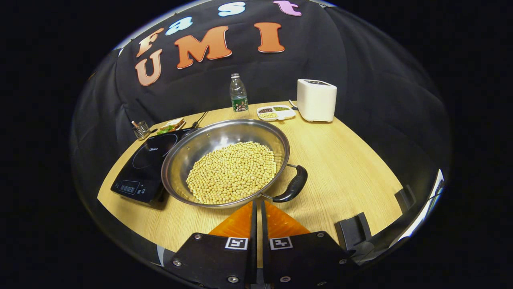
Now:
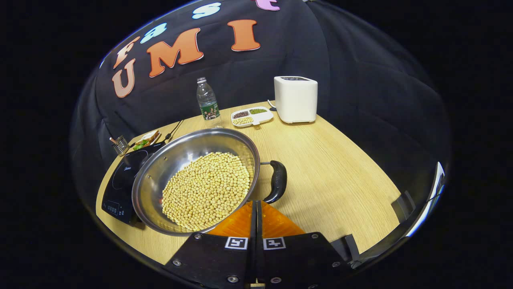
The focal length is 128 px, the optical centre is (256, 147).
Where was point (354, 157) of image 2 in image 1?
[364, 153]
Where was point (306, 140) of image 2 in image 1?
[325, 136]
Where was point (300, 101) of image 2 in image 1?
[321, 103]
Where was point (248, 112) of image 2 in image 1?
[272, 109]
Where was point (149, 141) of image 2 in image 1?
[174, 127]
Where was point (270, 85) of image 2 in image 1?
[293, 87]
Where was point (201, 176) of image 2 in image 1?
[234, 159]
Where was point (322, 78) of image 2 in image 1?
[341, 84]
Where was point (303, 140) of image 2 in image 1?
[322, 135]
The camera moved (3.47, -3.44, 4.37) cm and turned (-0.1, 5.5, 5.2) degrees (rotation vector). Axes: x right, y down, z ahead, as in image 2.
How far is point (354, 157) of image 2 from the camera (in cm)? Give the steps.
Match in image 1: (364, 153)
Lens distortion: too large to triangulate
Depth by eye ≈ 23.9 cm
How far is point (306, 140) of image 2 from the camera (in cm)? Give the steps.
Match in image 1: (325, 136)
Lens distortion: too large to triangulate
Depth by eye ≈ 32.0 cm
